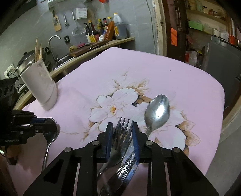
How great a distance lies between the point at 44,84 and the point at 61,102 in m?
0.074

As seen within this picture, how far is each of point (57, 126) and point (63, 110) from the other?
0.142 feet

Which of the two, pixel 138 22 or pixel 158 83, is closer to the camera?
pixel 158 83

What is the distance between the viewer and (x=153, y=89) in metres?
0.172

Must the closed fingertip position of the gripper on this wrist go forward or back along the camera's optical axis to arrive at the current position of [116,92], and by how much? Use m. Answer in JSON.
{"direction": "forward", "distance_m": 0.057}

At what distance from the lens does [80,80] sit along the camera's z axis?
257 millimetres

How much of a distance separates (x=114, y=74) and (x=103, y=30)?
81.0cm

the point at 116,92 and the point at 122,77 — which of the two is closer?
the point at 116,92

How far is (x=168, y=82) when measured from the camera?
0.174 meters

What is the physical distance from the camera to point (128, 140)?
0.376 feet

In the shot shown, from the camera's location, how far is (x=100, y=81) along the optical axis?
228 mm

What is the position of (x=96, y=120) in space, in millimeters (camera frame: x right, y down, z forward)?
(-41, 31, 147)

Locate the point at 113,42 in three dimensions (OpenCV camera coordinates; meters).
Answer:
(-0.056, -0.453, 0.595)

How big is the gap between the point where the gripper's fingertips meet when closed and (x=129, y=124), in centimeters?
1.1

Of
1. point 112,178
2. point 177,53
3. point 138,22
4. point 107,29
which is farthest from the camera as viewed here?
point 177,53

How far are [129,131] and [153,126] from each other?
0.110 ft

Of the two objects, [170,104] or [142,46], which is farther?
[142,46]

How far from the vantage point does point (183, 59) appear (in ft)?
3.383

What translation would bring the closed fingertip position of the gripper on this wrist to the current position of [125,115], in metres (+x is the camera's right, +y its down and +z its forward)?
(0.006, -0.015, 0.015)

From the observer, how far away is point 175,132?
0.345ft

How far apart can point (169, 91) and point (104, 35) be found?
30.28 inches

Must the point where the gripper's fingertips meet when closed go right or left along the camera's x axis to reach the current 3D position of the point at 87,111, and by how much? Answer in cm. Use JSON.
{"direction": "left", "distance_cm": 6.3}

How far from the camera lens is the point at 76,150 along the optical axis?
0.225ft

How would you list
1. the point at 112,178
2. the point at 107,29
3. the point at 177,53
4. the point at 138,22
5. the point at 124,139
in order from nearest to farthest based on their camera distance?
the point at 112,178 → the point at 124,139 → the point at 138,22 → the point at 107,29 → the point at 177,53

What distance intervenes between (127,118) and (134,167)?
73 millimetres

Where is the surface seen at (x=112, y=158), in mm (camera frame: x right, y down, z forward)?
(-11, 71, 100)

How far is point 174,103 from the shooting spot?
0.451 feet
